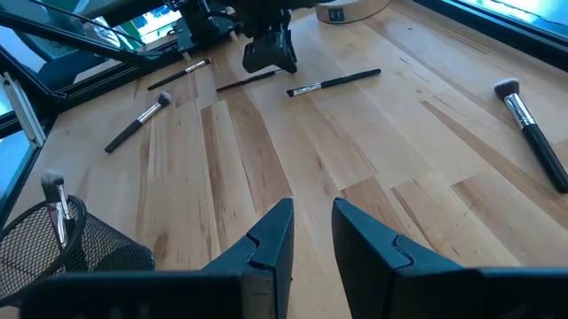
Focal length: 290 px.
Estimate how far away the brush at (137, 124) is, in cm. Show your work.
Actual span ≈ 13.5 cm
Edges: (110, 152), (168, 94)
Span in pixels = √((168 - 110)² + (152 - 94)²) = 82 px
Distance from the camera = focal length × actual span / span in pixels = 290 × 13.5 / 82 = 47.7 cm
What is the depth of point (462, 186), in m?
0.254
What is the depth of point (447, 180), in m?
0.262
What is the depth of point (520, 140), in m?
0.267
